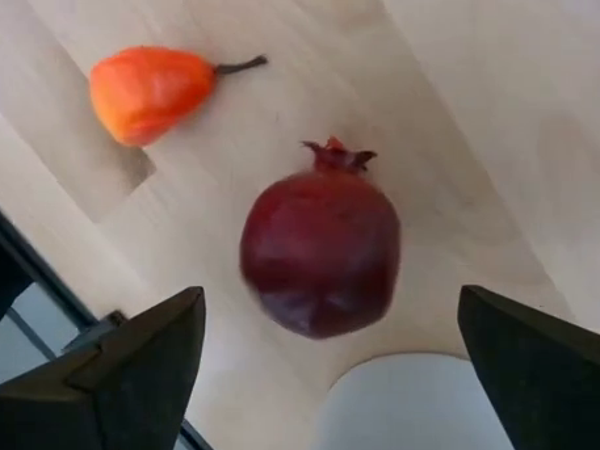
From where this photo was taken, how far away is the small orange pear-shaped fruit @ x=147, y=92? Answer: 11.3 centimetres
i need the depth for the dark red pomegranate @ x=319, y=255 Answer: 9.8 centimetres
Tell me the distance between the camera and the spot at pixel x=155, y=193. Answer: 15.6 centimetres
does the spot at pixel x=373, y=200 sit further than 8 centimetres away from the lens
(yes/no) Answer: yes
